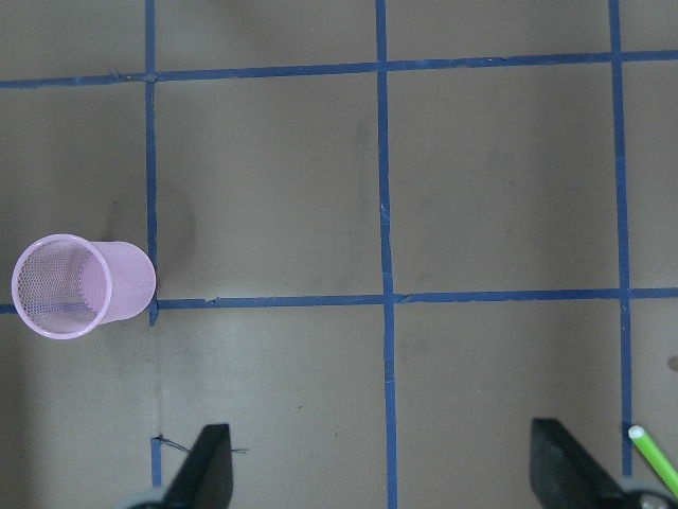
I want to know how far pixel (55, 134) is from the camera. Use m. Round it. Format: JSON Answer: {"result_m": 0.52}
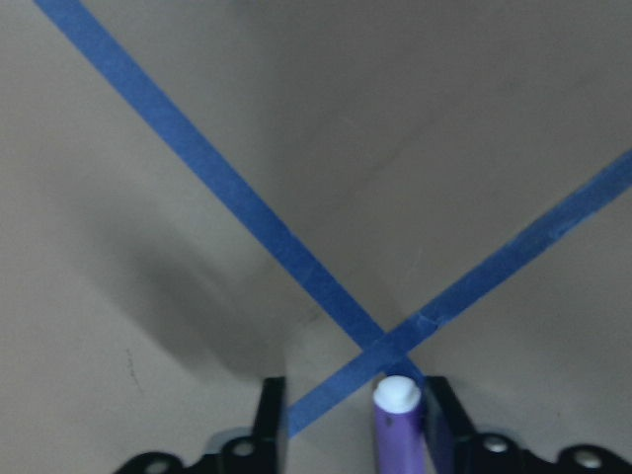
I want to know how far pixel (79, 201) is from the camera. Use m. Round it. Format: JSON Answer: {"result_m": 0.15}
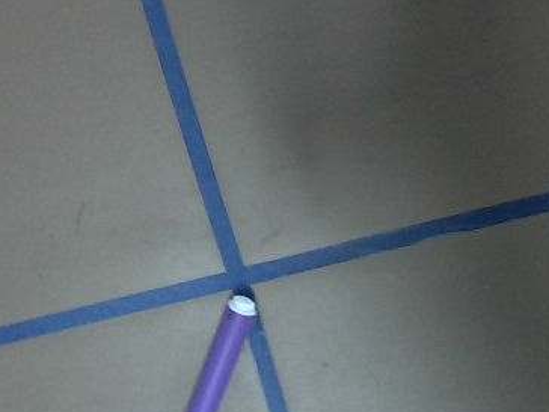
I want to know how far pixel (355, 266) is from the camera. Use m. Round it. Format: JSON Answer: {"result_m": 0.33}
